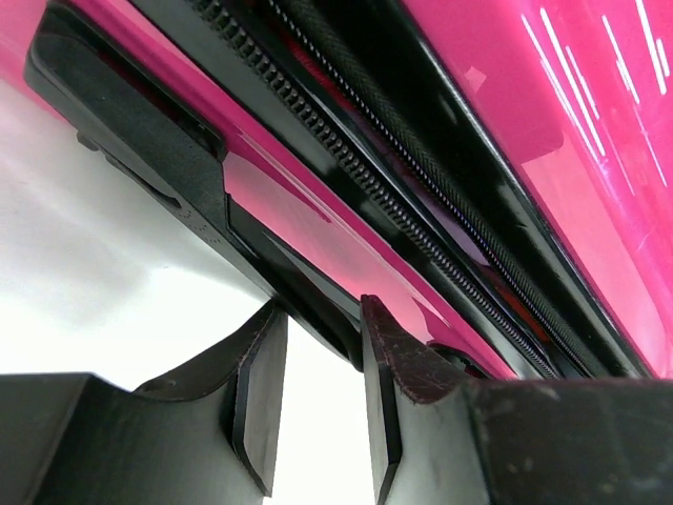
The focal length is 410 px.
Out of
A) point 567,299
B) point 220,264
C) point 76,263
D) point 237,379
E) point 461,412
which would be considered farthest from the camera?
point 220,264

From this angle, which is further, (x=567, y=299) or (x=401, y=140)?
(x=567, y=299)

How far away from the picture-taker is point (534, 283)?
0.111m

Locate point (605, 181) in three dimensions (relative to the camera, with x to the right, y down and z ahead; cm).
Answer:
(5.6, -1.6, 8.6)

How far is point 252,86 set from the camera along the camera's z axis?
72 millimetres

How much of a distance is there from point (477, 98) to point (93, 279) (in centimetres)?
14.5

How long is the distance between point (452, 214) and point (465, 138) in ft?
0.066

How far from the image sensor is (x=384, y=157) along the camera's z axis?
0.083 metres

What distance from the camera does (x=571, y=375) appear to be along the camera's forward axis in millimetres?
142

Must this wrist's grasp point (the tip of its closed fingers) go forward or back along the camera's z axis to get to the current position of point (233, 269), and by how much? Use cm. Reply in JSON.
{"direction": "forward", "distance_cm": 4.3}

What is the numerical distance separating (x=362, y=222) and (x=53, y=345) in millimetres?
121

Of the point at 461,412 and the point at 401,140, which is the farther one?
the point at 401,140

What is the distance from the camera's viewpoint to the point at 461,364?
0.537 ft

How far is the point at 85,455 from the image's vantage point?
31mm

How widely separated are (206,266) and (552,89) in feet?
0.498

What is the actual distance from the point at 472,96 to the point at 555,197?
0.032 m

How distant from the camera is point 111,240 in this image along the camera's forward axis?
158 millimetres

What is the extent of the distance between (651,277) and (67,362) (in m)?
0.185

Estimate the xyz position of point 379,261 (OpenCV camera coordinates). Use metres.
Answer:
(0.012, 0.001, 0.123)

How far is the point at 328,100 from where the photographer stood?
0.248ft

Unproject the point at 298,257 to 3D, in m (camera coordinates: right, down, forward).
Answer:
(-0.012, 0.000, 0.122)

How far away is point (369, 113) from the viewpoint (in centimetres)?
7.9

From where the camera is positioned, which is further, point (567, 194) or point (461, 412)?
point (567, 194)

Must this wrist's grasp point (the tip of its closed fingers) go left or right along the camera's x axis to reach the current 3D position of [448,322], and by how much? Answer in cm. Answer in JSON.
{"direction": "right", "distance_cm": 4.3}

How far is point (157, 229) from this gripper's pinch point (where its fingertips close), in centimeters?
7.8

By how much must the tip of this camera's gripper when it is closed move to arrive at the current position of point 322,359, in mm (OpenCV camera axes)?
(-3, 36, 63)

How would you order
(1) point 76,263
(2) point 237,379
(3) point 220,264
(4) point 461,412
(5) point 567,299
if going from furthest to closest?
(3) point 220,264 → (1) point 76,263 → (5) point 567,299 → (2) point 237,379 → (4) point 461,412
